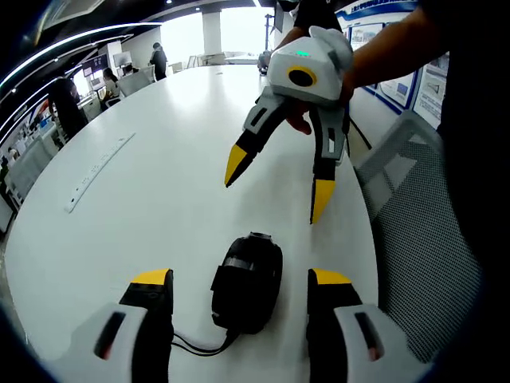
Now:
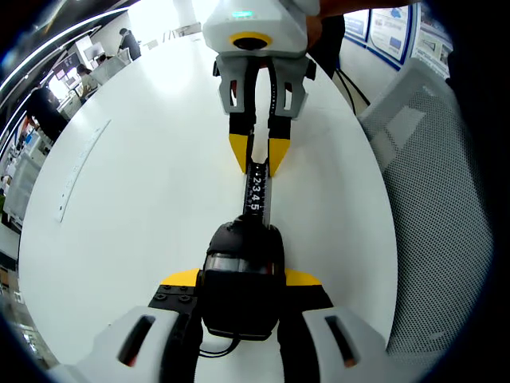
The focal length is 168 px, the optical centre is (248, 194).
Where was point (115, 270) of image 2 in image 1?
[124, 268]
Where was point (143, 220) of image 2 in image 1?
[160, 230]
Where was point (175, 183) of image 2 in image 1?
[194, 205]
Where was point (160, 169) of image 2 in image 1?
[181, 190]
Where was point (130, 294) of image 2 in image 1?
hidden
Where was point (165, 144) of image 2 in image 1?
[187, 169]
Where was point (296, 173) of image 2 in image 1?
[295, 210]
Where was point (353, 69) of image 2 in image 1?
[360, 116]
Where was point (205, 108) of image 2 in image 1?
[224, 145]
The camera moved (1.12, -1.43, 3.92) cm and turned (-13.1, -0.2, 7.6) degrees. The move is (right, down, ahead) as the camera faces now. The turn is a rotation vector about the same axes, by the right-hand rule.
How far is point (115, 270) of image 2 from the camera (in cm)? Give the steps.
In image 1: (124, 268)
Lens distortion: too large to triangulate
Estimated depth ≈ 14.5 cm
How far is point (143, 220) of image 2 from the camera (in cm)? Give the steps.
In image 1: (160, 230)
Lens distortion: too large to triangulate
Estimated depth ≈ 17.4 cm
